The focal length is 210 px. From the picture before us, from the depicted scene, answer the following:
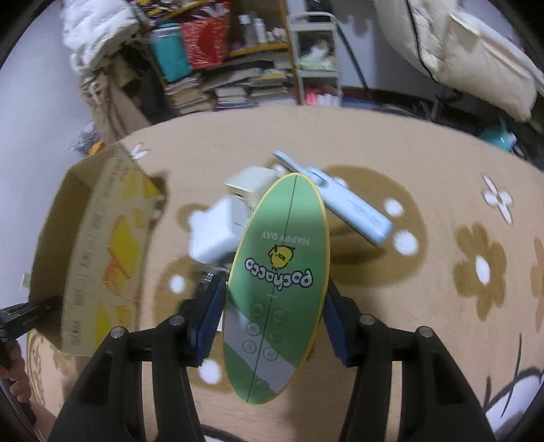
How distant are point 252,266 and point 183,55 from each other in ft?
3.386

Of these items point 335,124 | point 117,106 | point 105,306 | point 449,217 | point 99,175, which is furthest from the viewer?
point 117,106

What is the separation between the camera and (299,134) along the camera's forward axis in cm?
30.0

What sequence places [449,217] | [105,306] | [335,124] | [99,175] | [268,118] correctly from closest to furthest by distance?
[105,306] → [449,217] → [99,175] → [335,124] → [268,118]

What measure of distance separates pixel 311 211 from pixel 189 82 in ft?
3.512

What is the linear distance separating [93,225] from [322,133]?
0.327m

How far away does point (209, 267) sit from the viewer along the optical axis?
0.689 ft

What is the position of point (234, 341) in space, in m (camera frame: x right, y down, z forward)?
(-0.020, 0.065, 0.104)

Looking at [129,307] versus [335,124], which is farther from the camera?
[335,124]

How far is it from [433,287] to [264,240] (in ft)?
0.608

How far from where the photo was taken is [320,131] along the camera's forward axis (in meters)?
0.297

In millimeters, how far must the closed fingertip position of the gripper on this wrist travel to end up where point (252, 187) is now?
118

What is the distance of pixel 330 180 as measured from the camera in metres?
0.215

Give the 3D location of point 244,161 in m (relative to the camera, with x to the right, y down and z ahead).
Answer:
(-0.037, -0.092, 0.288)

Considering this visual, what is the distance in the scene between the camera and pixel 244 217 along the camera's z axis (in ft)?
0.687

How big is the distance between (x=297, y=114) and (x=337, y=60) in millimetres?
683

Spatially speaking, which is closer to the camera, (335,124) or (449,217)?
(449,217)

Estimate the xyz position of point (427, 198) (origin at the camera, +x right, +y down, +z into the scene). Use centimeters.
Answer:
(19.6, -3.4, 20.6)

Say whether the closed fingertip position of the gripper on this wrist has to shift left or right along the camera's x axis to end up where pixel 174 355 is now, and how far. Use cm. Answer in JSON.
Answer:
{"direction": "left", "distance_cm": 3.3}

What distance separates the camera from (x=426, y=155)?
240 mm

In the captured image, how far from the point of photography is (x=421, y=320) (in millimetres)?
148

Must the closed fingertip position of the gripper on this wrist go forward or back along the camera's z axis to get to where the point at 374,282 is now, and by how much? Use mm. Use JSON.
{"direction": "forward", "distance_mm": 50}

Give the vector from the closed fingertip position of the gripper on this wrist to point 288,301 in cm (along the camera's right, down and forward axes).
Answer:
(0.8, 0.1, -2.9)

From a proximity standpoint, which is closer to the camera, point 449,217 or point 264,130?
point 449,217

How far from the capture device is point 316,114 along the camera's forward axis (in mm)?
326

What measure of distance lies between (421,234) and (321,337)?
0.498 ft

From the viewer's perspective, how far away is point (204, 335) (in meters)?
0.073
